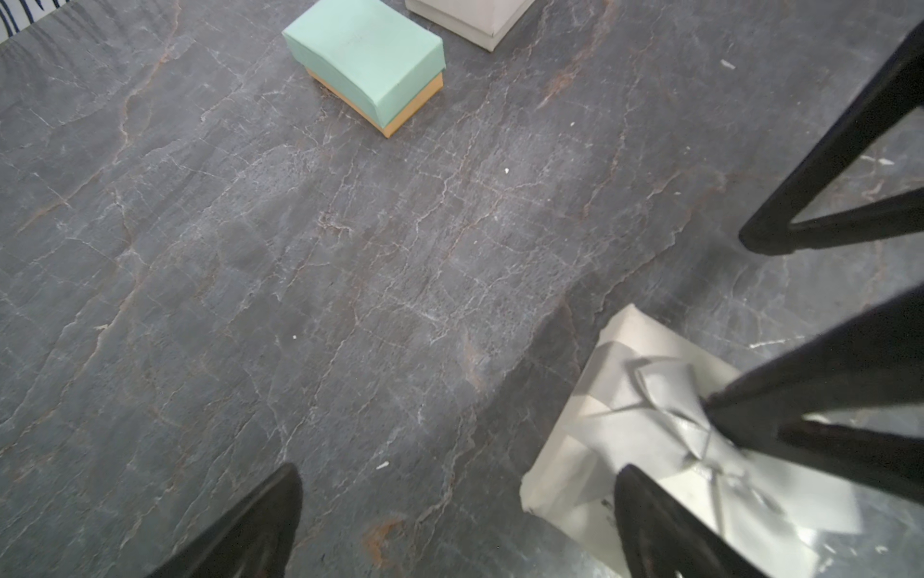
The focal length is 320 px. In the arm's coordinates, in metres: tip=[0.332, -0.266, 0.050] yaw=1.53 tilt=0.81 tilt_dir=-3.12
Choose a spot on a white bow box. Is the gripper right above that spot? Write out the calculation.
White bow box: pixel (633, 418)
Where the gripper would land: (467, 454)
Error right in the image ~ 0.054 m
Error up in the image ~ 0.013 m
Image right, in the arm's axes = (cos(yaw), sin(yaw)) = (cos(1.53), sin(1.53)) = (0.041, 0.999)
Image up, in the arm's axes = (-sin(yaw), cos(yaw)) = (-0.999, 0.041)
Move = error right * image right + error up * image up = 0.054 * (0.041, 0.999) + 0.013 * (-0.999, 0.041) = (-0.011, 0.054) m
Goal = tip + move = (0.332, -0.266) + (-0.011, 0.054) = (0.321, -0.212) m
Distance to move = sqrt((-0.011)**2 + 0.054**2) = 0.055 m
Lined up (within 0.02 m)? 0.055 >= 0.02, so no
